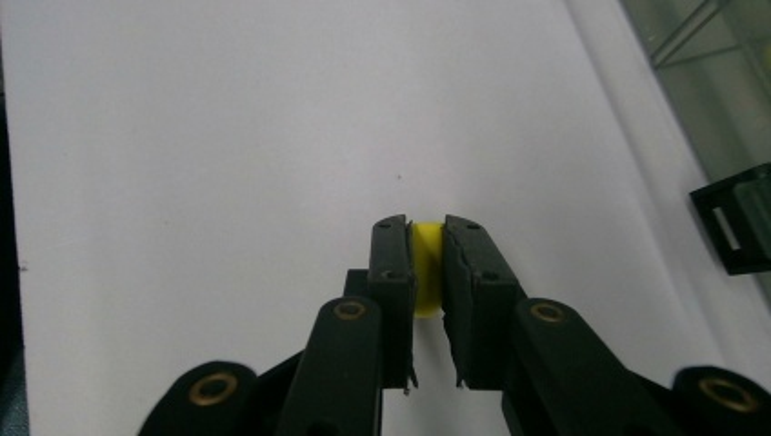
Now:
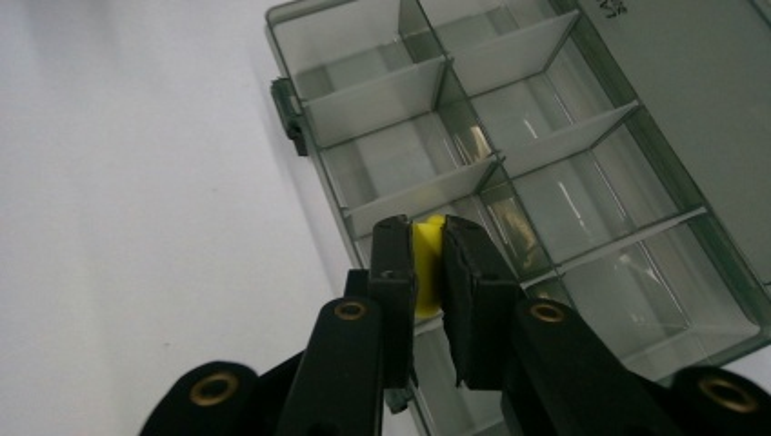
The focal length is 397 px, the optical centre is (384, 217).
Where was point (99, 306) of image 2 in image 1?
[310, 124]
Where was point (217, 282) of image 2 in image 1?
[463, 109]
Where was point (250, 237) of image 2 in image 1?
[505, 58]
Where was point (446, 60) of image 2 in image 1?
out of view
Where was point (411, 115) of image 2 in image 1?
out of view
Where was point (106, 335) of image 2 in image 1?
[320, 159]
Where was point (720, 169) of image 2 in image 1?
out of view
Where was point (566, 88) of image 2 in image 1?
out of view
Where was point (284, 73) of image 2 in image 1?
out of view
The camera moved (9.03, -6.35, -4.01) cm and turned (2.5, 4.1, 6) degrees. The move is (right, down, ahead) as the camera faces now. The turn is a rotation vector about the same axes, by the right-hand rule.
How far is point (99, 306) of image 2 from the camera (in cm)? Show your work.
Same point in image 1: (310, 124)
Lens distortion: small
Without the rotation = (310, 124) rotated by (-2.5, -4.1, -6) degrees = (272, 150)
Disparity in x = 272 - 99 = 173 px
Pixels from centre = 272 - 384 = -112 px
Depth = (focal length * move right - pixels from centre * move ahead) / disparity = (397 * 9.03 - (-112) * (-4.01)) / 173 = (3584.91 - 449.12) / 173 = 3135.79 / 173 = 18.1 cm
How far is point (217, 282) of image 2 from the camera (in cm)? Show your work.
Same point in image 1: (463, 109)
Lens distortion: small
Without the rotation = (463, 109) rotated by (-2.5, -4.1, -6) degrees = (423, 122)
Disparity in x = 423 - 217 = 206 px
Pixels from centre = 423 - 384 = 39 px
Depth = (focal length * move right - pixels from centre * move ahead) / disparity = (397 * 9.03 - 39 * (-4.01)) / 206 = (3584.91 - (-156.39)) / 206 = 3741.3 / 206 = 18.2 cm
